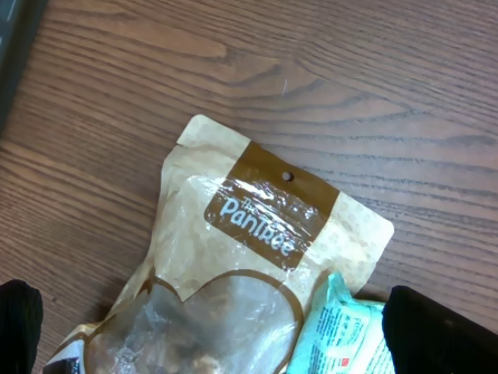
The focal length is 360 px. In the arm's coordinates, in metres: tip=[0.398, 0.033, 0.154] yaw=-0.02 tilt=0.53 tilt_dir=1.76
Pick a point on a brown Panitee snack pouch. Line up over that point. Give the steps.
Brown Panitee snack pouch: at (260, 229)
Where the gripper would land: (232, 239)
Error right in the picture: about 0.018 m
Error up in the picture: about 0.006 m
Picture right, in the arm's axes = (cos(yaw), sin(yaw)) = (cos(-0.02), sin(-0.02)) = (1.000, -0.020)
Picture up, in the arm's axes = (-sin(yaw), cos(yaw)) = (0.020, 1.000)
Move = error right * picture right + error up * picture up = 0.018 * (1.000, -0.020) + 0.006 * (0.020, 1.000) = (0.018, 0.006) m
New position = tip + move = (0.398, 0.033) + (0.018, 0.006) = (0.416, 0.039) m
Distance to move = sqrt(0.018^2 + 0.006^2) = 0.019 m
Lined up before the move (within 0.02 m)? 0.019 < 0.02, so yes
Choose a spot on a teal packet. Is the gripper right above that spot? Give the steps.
Teal packet: at (340, 347)
Where the gripper would land: (232, 239)
Error right in the picture: about 0.064 m
Error up in the picture: about -0.061 m
Picture right, in the arm's axes = (cos(yaw), sin(yaw)) = (cos(-0.02), sin(-0.02)) = (1.000, -0.020)
Picture up, in the arm's axes = (-sin(yaw), cos(yaw)) = (0.020, 1.000)
Move = error right * picture right + error up * picture up = 0.064 * (1.000, -0.020) + (-0.061) * (0.020, 1.000) = (0.063, -0.062) m
New position = tip + move = (0.398, 0.033) + (0.063, -0.062) = (0.461, -0.029) m
Distance to move = sqrt(0.063^2 + (-0.062)^2) = 0.088 m
Lined up (within 0.02 m)? 0.088 >= 0.02, so no
